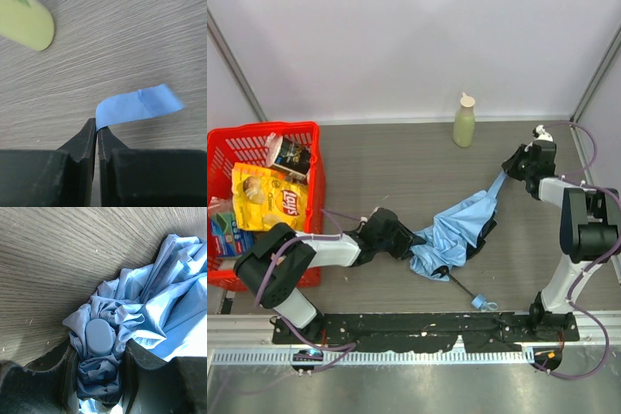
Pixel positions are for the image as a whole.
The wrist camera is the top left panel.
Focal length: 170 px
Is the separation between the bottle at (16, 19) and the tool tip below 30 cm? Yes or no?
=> Yes
